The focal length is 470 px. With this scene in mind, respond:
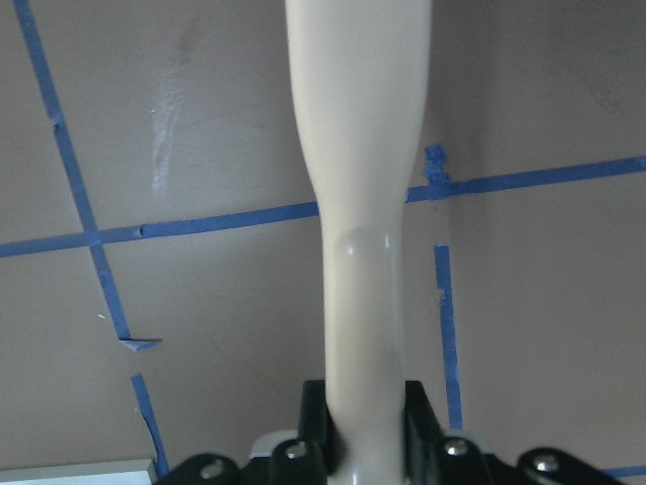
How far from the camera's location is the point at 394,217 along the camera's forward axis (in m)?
0.135

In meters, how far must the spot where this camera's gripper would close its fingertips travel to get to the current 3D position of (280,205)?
0.184

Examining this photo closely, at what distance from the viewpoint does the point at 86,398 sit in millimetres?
372

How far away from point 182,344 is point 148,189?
0.118 m

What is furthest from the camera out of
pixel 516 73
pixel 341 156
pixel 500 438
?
pixel 500 438

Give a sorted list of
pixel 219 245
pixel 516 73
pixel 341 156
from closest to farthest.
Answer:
pixel 341 156 → pixel 516 73 → pixel 219 245

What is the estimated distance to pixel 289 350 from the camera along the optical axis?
13.83 inches

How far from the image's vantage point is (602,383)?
0.350 m

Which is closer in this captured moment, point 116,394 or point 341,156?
point 341,156

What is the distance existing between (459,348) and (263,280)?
0.152m

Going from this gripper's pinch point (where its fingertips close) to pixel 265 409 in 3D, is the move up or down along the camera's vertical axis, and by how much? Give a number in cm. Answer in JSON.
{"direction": "down", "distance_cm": 7.2}

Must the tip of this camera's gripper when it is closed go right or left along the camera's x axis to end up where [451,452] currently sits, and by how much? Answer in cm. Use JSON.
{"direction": "right", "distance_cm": 1.7}

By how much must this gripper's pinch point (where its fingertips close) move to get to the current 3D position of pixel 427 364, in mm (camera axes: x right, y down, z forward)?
(64, 32, 190)

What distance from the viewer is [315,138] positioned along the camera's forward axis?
133 mm

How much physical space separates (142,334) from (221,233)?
0.103 m

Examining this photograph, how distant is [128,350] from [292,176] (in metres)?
0.185

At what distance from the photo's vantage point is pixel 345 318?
13.4 centimetres

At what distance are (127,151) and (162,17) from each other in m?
0.087

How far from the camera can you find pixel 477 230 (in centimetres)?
31.8

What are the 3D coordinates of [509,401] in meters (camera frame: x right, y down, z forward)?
(0.140, 0.120, 0.358)

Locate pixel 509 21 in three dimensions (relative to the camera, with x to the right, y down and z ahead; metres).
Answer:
(0.109, -0.133, 0.279)

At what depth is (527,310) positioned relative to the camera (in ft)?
1.097

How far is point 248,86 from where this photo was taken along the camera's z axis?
29.6 cm

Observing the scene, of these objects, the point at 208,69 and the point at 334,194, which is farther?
the point at 208,69

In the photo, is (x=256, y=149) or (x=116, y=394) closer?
(x=256, y=149)

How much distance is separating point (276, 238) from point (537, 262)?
18.1cm

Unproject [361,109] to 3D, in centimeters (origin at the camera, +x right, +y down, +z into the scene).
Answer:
(1.0, -3.7, 12.7)
